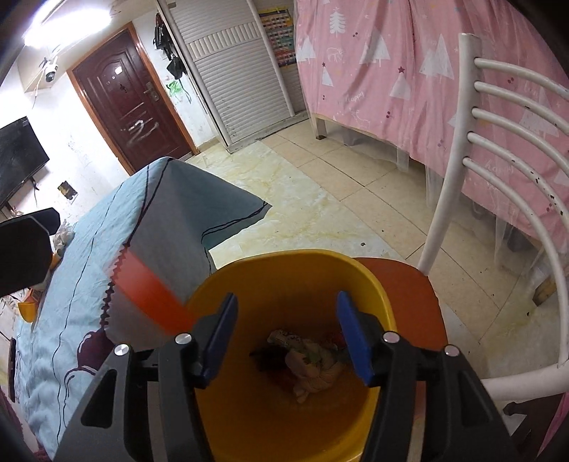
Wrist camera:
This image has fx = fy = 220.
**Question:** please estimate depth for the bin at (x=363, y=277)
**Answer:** Around 190 mm

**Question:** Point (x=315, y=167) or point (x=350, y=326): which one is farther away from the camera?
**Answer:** Point (x=315, y=167)

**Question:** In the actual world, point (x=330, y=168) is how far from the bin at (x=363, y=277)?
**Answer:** Around 1324 mm

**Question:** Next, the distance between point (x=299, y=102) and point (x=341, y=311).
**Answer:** Around 2405 mm

